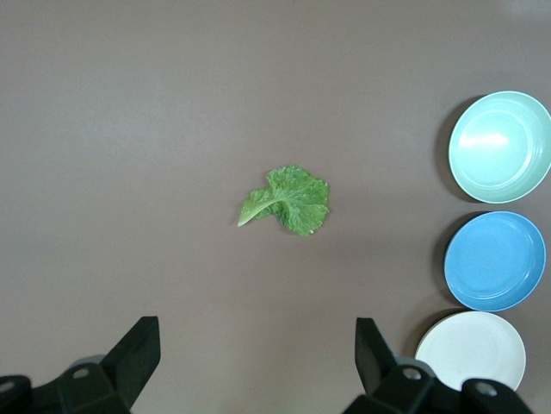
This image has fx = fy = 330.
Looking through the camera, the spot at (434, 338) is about 0.659 m away.
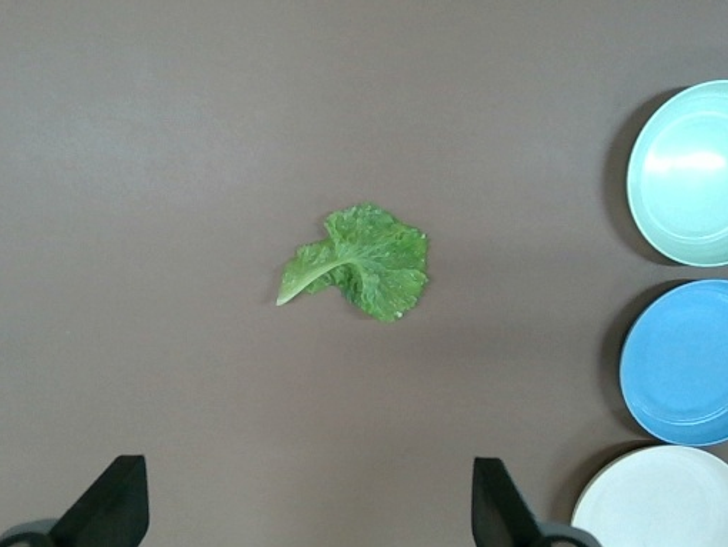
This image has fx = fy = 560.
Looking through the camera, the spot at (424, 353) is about 0.637 m away.
